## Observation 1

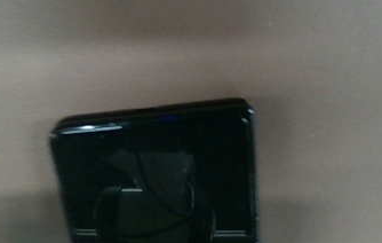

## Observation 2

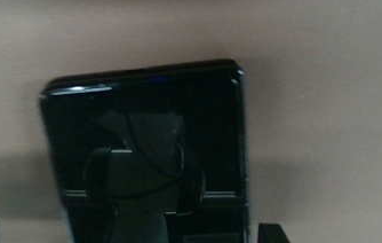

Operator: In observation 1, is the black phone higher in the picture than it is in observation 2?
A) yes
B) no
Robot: B
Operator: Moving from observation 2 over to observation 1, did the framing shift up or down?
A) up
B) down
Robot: A
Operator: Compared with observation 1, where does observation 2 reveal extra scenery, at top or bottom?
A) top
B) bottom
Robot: B
